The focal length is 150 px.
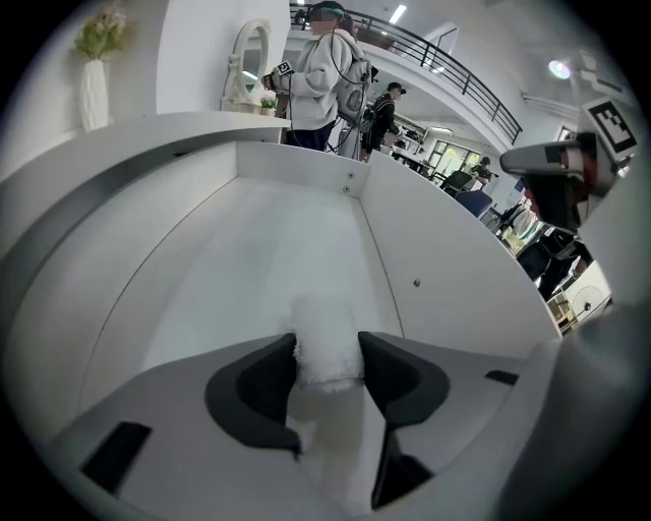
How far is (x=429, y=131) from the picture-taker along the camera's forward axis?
3.65 m

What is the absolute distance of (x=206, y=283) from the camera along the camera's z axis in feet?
0.39

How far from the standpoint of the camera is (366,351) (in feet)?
0.27

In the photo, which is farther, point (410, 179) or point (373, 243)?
point (373, 243)

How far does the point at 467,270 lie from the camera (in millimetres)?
83

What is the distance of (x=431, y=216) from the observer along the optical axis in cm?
12.2

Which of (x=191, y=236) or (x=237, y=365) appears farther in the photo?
(x=191, y=236)

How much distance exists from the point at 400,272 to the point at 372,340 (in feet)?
0.34

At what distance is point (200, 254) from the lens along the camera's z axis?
13.7 centimetres

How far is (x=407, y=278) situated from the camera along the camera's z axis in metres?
0.15

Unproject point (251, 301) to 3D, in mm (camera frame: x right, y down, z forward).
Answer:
(-64, 36, 122)

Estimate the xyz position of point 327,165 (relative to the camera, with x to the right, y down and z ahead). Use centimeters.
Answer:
(0.0, -19.2, 28.2)

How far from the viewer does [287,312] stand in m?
0.12

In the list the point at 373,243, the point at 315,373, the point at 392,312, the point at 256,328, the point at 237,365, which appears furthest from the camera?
the point at 373,243

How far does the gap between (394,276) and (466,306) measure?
93 mm

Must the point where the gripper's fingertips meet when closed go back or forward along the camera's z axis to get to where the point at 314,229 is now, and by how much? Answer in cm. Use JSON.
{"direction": "forward", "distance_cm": 10.1}

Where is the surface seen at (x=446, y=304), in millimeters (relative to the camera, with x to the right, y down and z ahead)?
(90, 34, 97)

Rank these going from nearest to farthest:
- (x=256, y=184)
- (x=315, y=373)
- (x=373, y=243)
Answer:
(x=315, y=373), (x=373, y=243), (x=256, y=184)

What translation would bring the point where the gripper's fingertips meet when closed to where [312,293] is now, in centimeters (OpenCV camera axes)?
(-2.1, -2.2, 3.3)

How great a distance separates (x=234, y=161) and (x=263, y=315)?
31.8cm

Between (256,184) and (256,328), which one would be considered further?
(256,184)

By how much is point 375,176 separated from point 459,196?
1692mm

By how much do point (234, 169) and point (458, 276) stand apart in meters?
0.40

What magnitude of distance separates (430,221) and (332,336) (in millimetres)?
129

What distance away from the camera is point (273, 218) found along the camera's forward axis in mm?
208

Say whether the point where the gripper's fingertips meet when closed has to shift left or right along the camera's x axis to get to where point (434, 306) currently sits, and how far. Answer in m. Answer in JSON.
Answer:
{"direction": "right", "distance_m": 0.080}

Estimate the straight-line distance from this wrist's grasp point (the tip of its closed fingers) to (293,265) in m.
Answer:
0.08
